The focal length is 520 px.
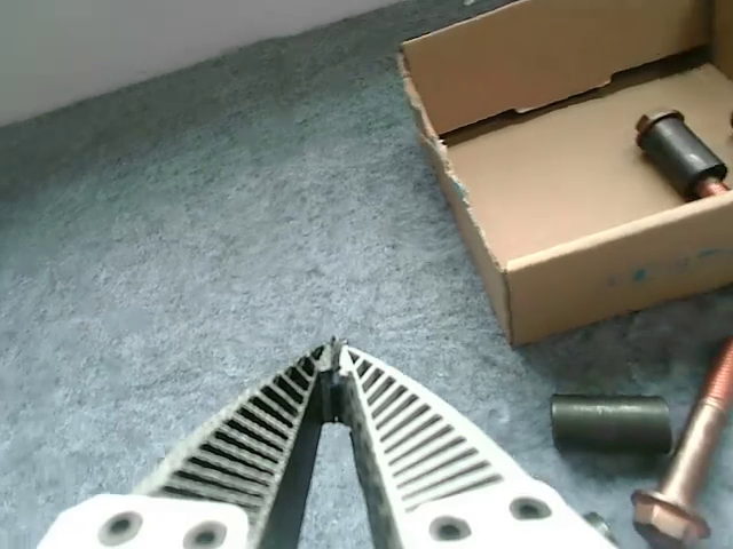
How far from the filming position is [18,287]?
321mm

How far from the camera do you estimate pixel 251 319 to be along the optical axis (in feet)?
0.83

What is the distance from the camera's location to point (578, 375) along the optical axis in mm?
190

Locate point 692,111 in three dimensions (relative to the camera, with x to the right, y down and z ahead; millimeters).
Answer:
(157, -78, 249)

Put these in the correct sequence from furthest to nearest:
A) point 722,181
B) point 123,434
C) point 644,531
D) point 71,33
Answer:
1. point 71,33
2. point 123,434
3. point 722,181
4. point 644,531

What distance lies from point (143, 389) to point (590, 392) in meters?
0.20

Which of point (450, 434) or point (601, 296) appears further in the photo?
point (601, 296)

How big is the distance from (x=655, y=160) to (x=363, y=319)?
0.15 metres

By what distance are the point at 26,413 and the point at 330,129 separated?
228mm

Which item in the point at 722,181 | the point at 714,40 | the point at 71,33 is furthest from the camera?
the point at 71,33

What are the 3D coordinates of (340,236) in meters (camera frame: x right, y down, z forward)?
(-0.013, -0.020, 0.268)

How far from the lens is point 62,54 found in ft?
1.40

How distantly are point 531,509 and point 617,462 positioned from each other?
11.2 cm

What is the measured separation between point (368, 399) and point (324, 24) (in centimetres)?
38.0

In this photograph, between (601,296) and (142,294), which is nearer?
(601,296)

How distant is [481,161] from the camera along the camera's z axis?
0.27 meters

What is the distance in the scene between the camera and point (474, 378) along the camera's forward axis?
0.20 meters

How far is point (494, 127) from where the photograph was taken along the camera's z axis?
28.0 cm

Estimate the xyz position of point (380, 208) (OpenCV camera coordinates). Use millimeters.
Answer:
(8, -35, 272)

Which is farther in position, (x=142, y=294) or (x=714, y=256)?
(x=142, y=294)

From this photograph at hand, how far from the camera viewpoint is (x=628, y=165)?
0.786 ft

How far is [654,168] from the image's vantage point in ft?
0.77

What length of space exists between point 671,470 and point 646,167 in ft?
0.46
